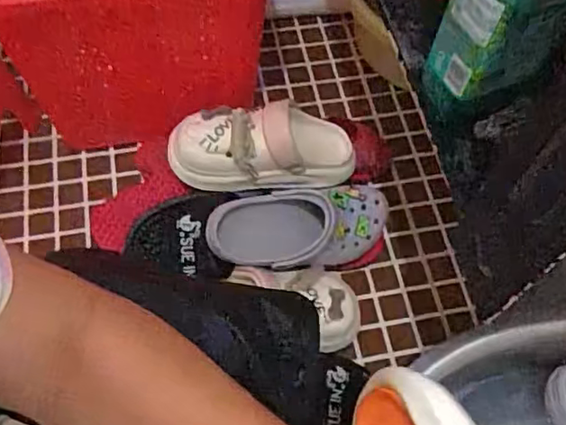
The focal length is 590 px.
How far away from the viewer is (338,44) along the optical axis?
107.2 cm

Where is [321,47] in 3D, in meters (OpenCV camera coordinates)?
(0.069, -0.298, 1.068)

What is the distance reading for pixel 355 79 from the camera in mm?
1035

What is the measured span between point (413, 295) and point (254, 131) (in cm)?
32.9

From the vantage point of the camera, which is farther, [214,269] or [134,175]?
[134,175]

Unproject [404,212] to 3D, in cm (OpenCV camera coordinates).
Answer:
(18.4, -0.1, 90.2)

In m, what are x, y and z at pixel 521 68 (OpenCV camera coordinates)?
(0.196, -0.118, 0.489)

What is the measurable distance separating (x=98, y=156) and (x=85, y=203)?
3.04 inches

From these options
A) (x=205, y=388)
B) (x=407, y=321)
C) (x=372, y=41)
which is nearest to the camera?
(x=205, y=388)

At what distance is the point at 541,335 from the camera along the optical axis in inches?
26.23

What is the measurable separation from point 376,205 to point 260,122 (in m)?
0.184

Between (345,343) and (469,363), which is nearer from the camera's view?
(469,363)

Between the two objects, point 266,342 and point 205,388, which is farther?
point 266,342

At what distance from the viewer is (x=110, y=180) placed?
2.971 ft

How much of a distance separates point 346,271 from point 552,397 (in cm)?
30.8

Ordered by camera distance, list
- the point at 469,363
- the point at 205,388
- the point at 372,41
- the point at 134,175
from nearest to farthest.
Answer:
the point at 205,388 < the point at 469,363 < the point at 134,175 < the point at 372,41

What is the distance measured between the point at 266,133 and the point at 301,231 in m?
0.132

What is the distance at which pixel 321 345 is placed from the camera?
763mm

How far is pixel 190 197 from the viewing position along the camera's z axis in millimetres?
782

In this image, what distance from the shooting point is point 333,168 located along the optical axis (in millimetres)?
812

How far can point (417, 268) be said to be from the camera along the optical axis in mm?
866

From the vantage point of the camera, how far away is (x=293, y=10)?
1.062 metres

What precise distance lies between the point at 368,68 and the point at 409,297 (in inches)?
16.62
